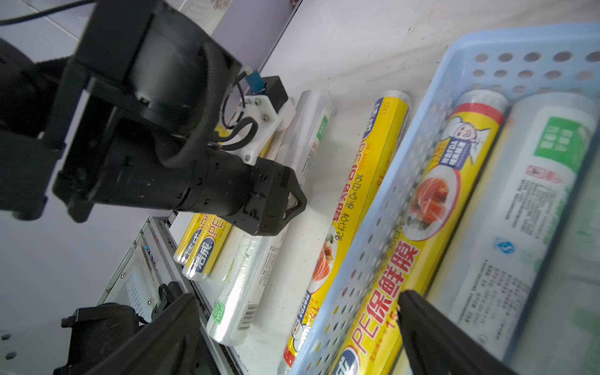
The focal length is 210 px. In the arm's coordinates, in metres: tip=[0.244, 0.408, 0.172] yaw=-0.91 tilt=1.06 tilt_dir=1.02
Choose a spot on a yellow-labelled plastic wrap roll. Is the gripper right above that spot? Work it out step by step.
Yellow-labelled plastic wrap roll: at (372, 345)
Going straight down, the gripper lands at: (367, 304)
Offset right in the image ≈ 0.001 m
Offset up in the image ≈ -0.027 m
Image right, in the arm's axes = (cos(yaw), sin(yaw)) = (cos(-0.91), sin(-0.91)) = (0.614, -0.790)
Image up, in the arm's axes = (-sin(yaw), cos(yaw)) = (0.790, 0.614)
Move = offset right × image right + offset up × image up = 0.001 × (0.614, -0.790) + (-0.027) × (0.790, 0.614) = (-0.021, -0.017) m
New position = tip + move = (0.244, 0.408) + (-0.021, -0.017) = (0.223, 0.391) m
Distance to move = √((-0.021)² + (-0.017)²) = 0.027 m
Lined up (within 0.02 m)? 0.027 ≥ 0.02, so no
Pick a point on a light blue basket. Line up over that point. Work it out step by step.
Light blue basket: at (519, 63)
Going straight down, the gripper lands at: (367, 304)
Offset right in the image ≈ 0.150 m
Offset up in the image ≈ 0.155 m
Image right, in the arm's axes = (cos(yaw), sin(yaw)) = (cos(-0.91), sin(-0.91)) = (0.614, -0.790)
Image up, in the arm's axes = (-sin(yaw), cos(yaw)) = (0.790, 0.614)
Move = offset right × image right + offset up × image up = 0.150 × (0.614, -0.790) + 0.155 × (0.790, 0.614) = (0.215, -0.023) m
New position = tip + move = (0.244, 0.408) + (0.215, -0.023) = (0.459, 0.385) m
Distance to move = √(0.215² + (-0.023)²) = 0.216 m
Already lined up (within 0.02 m)? 0.216 ≥ 0.02, so no
